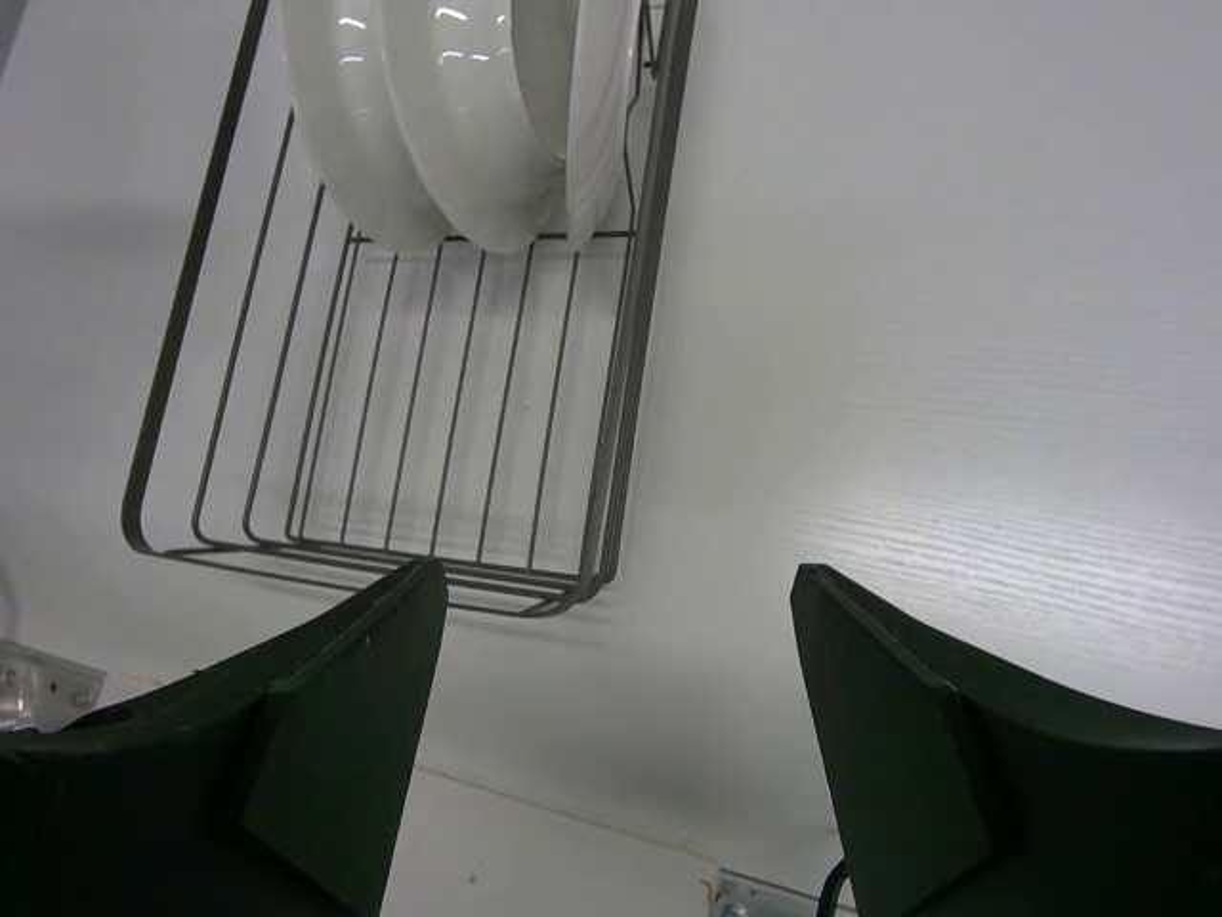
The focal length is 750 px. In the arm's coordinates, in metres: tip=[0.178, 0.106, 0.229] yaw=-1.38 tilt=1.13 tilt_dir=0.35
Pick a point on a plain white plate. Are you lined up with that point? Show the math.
Plain white plate: pixel (604, 56)
Where the gripper would land if lowered straight down: (773, 624)
Error right in the image ≈ -0.039 m
Error up in the image ≈ 0.226 m
Image right, in the arm's axes = (cos(yaw), sin(yaw)) = (cos(-1.38), sin(-1.38)) = (0.190, -0.982)
Image up, in the arm's axes = (-sin(yaw), cos(yaw)) = (0.982, 0.190)
Move = error right × image right + error up × image up = -0.039 × (0.190, -0.982) + 0.226 × (0.982, 0.190) = (0.215, 0.081) m
New position = tip + move = (0.178, 0.106) + (0.215, 0.081) = (0.393, 0.187) m
Distance to move = √(0.215² + 0.081²) = 0.230 m
Lined up (within 0.02 m)? 0.230 ≥ 0.02, so no
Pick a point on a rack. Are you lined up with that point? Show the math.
Rack: pixel (367, 409)
Where the gripper would land if lowered straight down: (773, 624)
Error right in the image ≈ -0.239 m
Error up in the image ≈ 0.133 m
Image right, in the arm's axes = (cos(yaw), sin(yaw)) = (cos(-1.38), sin(-1.38)) = (0.190, -0.982)
Image up, in the arm's axes = (-sin(yaw), cos(yaw)) = (0.982, 0.190)
Move = error right × image right + error up × image up = -0.239 × (0.190, -0.982) + 0.133 × (0.982, 0.190) = (0.085, 0.260) m
New position = tip + move = (0.178, 0.106) + (0.085, 0.260) = (0.263, 0.366) m
Distance to move = √(0.085² + 0.260²) = 0.274 m
Lined up (within 0.02 m)? 0.274 ≥ 0.02, so no
